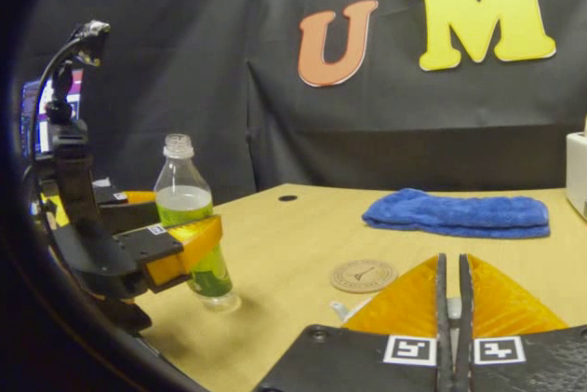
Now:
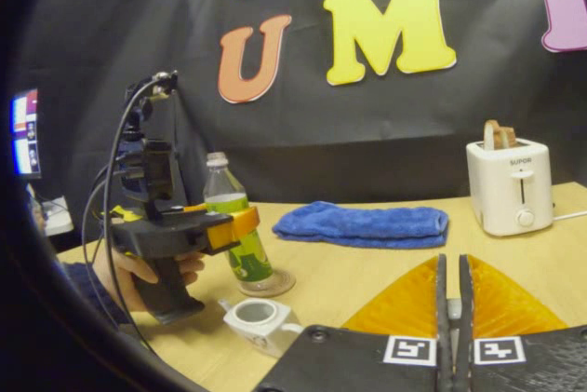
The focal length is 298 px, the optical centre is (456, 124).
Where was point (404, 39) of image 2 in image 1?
[502, 27]
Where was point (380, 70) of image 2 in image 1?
[477, 57]
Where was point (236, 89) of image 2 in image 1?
[319, 73]
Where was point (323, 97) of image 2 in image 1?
[414, 82]
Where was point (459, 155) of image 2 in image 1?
[558, 146]
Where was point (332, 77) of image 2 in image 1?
[425, 63]
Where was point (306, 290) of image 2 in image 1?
hidden
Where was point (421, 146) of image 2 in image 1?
[519, 136]
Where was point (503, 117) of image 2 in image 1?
out of view
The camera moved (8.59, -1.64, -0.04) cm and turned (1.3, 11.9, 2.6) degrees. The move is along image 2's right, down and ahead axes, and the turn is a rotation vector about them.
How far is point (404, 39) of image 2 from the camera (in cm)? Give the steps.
In image 1: (502, 27)
Lens distortion: too large to triangulate
Depth ≈ 71.4 cm
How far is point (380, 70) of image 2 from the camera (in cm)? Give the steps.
In image 1: (477, 57)
Lens distortion: too large to triangulate
Depth ≈ 71.8 cm
